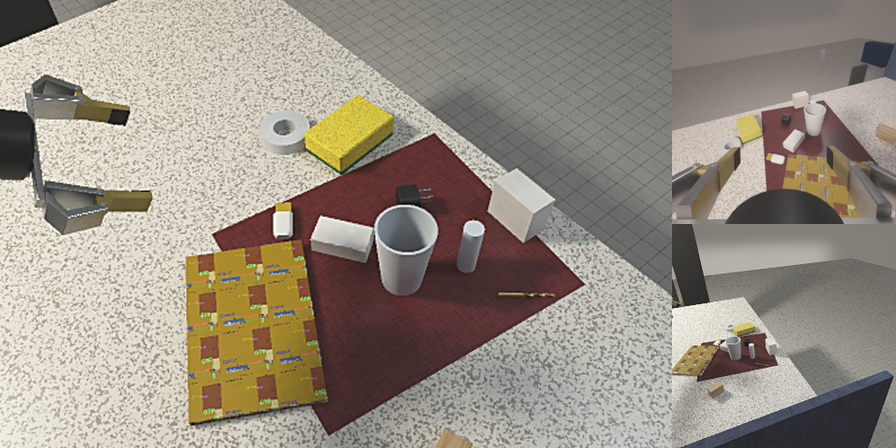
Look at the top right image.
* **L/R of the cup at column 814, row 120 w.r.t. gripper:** right
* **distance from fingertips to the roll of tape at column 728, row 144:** 13.7 inches
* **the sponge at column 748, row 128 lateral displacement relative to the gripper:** 4.8 inches to the left
